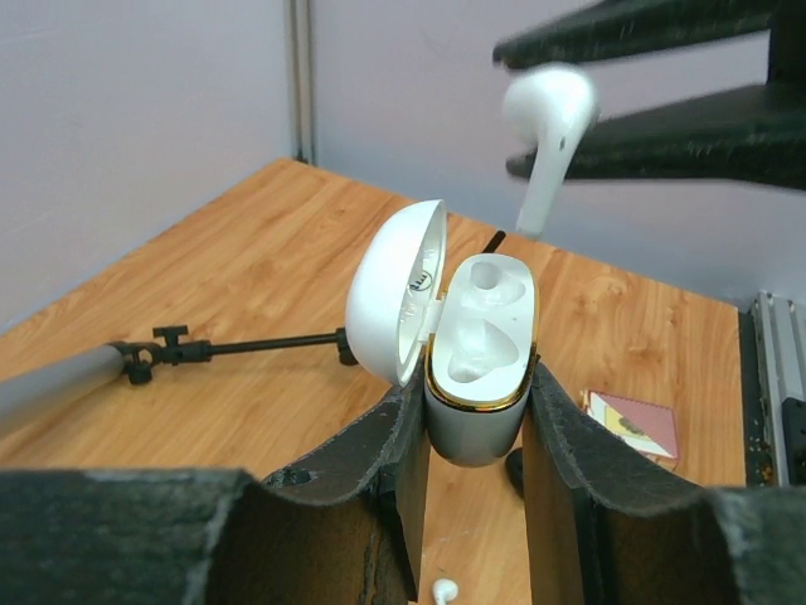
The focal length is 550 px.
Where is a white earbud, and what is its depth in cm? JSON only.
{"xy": [550, 97], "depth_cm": 9.7}
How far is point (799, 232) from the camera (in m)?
0.715
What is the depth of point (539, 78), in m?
0.098
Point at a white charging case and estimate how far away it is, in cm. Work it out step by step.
Location: (469, 328)
Edge pixels: (359, 266), (527, 393)
Apparent size = √((527 − 359)² + (393 − 266)²) = 211 px
Physical size ≈ 4.3 cm
Distance from the camera = focal length × physical size ÷ apparent size = 550 × 4.3 ÷ 211 = 11.2 cm
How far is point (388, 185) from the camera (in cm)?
87.4
